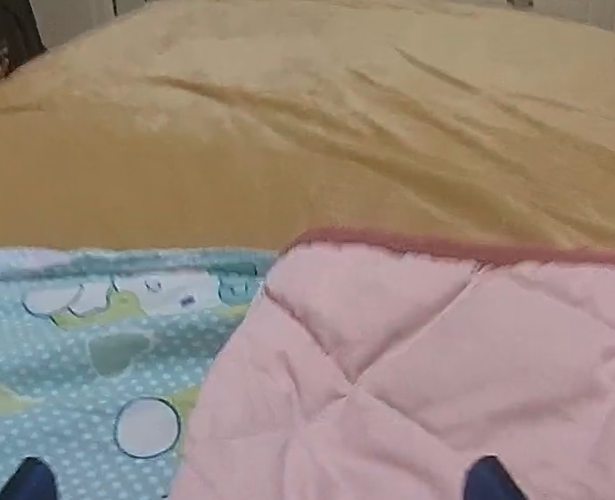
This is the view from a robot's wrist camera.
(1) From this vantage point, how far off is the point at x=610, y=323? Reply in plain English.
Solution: It's about 0.167 m away.
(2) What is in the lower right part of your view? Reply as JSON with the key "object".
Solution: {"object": "pink quilted fabric"}
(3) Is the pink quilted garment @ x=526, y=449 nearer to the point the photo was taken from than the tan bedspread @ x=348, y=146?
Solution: yes
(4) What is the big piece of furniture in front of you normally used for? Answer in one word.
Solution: Sleeping
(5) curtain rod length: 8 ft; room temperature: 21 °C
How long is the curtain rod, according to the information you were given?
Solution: 8 ft
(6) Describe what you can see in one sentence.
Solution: Two pieces of fabric, one pink and quilted and the other light blue with white dots and cartoon shapes, lie on a bed with a tan cover, and dark gripper tips show at the bottom edge.
